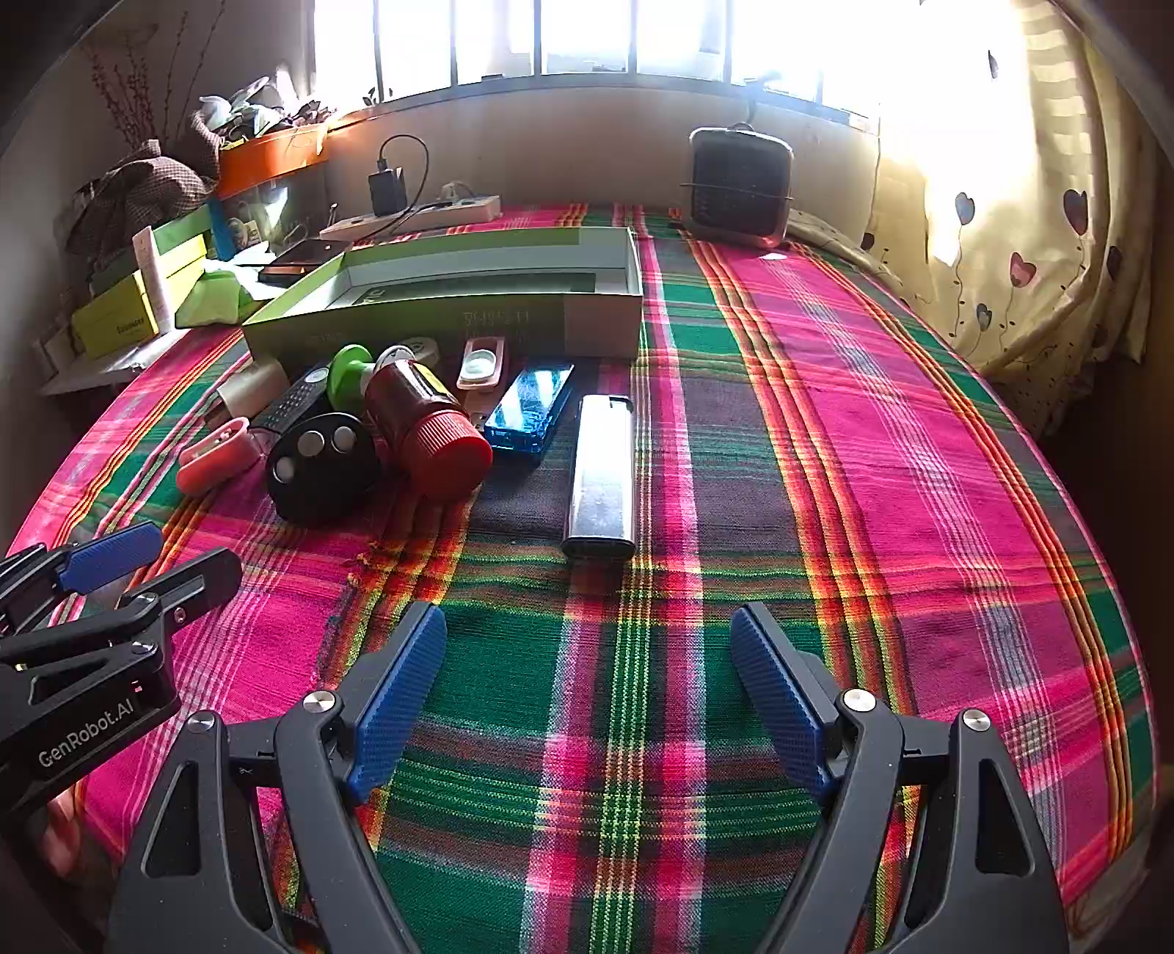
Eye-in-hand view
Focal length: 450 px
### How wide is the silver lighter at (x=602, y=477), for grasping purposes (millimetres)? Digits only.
21

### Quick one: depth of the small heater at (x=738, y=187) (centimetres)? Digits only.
36.9

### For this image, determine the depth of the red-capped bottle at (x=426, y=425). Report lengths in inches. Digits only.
5.6

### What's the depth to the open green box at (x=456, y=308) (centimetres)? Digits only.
20.4

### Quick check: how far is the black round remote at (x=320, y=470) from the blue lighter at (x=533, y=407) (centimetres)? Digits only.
8.4

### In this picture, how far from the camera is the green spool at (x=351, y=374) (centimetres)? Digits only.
17.8

